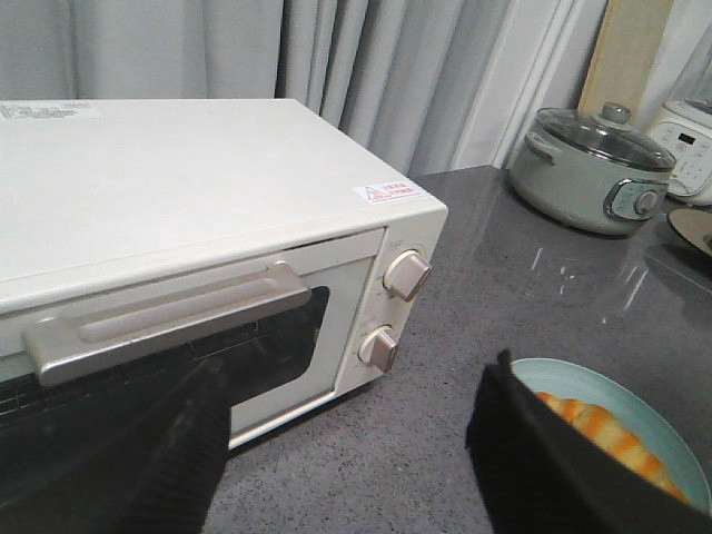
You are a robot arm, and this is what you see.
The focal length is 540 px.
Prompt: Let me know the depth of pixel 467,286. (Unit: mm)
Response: 677mm.

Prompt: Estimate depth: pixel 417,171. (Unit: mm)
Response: 1010mm.

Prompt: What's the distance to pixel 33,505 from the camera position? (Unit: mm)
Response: 64mm.

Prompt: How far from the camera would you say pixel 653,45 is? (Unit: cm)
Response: 126.1cm.

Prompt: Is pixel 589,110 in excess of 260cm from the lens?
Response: No.

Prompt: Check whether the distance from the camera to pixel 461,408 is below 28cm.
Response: No.

